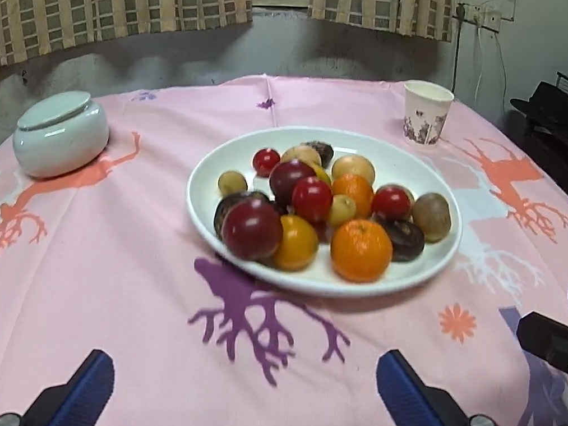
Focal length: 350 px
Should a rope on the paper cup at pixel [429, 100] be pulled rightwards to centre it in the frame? no
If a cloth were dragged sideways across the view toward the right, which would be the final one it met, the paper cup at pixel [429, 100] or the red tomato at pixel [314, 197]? the paper cup
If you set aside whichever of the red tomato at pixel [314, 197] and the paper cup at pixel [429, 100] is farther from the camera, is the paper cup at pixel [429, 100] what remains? no
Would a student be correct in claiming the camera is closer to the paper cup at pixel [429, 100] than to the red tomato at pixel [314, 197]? no
